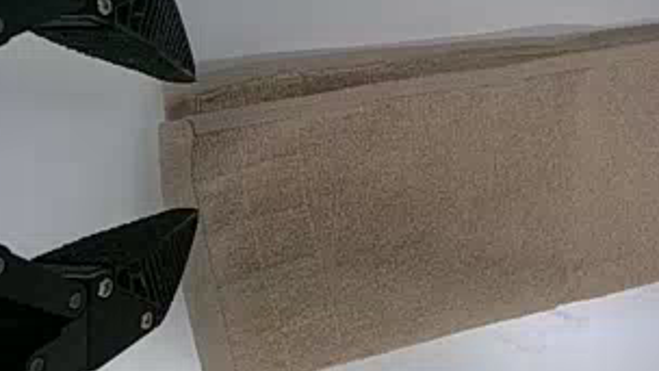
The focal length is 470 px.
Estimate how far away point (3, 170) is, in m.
0.215
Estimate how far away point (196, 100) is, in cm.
22.7
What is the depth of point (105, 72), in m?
0.219
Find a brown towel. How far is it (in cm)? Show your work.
Position in the image: (443, 187)
Endpoints: (476, 39), (533, 311)
Apparent size = √((533 − 476)² + (311 − 39)²) = 278 px
Real size ≈ 16.9 cm
Depth = focal length × real size / apparent size = 470 × 16.9 / 278 = 28.6 cm
